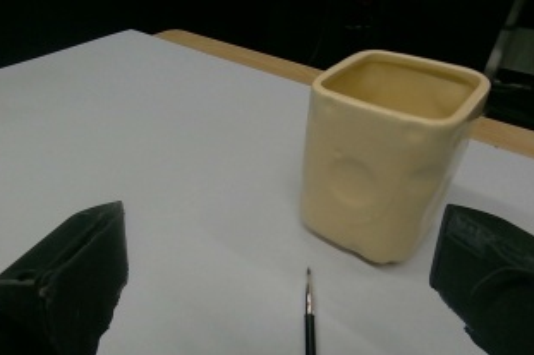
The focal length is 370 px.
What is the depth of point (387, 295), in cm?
23.4
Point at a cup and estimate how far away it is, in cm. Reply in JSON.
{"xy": [383, 155], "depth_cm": 19.6}
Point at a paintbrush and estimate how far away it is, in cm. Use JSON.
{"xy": [308, 343], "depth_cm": 21.1}
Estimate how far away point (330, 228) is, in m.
0.254
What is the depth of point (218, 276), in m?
0.250
